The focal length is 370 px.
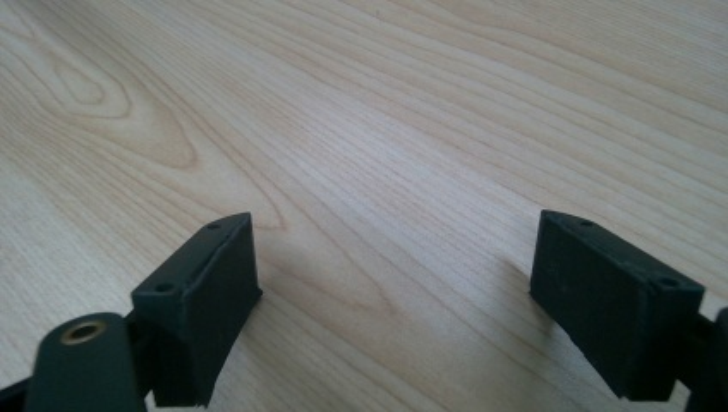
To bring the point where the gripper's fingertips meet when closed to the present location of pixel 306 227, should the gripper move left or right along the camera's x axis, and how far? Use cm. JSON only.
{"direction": "left", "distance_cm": 2.6}

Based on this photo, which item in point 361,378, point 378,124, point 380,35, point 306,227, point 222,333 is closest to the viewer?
point 222,333

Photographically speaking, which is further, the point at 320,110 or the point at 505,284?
the point at 320,110

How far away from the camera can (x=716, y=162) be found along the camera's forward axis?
0.409 feet

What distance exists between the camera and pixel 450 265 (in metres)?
0.106

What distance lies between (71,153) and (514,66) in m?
0.165

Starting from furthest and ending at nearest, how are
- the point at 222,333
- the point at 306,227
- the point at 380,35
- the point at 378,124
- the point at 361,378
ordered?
the point at 380,35 → the point at 378,124 → the point at 306,227 → the point at 361,378 → the point at 222,333

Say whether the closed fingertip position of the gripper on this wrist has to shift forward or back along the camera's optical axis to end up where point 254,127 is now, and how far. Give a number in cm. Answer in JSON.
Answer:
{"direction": "forward", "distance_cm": 1.9}

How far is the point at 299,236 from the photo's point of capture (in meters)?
0.111

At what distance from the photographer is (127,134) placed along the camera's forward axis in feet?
0.426

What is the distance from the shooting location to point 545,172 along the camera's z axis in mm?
123

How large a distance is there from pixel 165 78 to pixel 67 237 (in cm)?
6.9

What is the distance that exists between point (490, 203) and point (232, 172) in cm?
8.3

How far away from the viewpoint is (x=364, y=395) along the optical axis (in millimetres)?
90

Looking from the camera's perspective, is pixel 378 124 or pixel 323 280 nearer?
pixel 323 280

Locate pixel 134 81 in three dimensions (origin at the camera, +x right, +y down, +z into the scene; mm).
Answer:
(-88, -48, 143)

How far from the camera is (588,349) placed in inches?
2.78

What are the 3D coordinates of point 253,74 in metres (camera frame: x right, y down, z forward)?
(-0.043, -0.051, 0.145)

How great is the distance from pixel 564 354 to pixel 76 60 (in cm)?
20.0

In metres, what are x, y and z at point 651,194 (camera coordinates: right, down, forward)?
(0.092, -0.003, 0.118)

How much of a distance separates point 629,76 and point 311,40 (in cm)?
12.8

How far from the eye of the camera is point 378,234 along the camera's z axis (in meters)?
0.111

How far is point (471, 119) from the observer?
0.134m

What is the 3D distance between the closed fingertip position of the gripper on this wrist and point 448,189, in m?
0.023

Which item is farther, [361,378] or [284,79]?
[284,79]

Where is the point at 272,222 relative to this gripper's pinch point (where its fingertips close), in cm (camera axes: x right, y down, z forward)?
(-3.6, -0.1, 0.1)
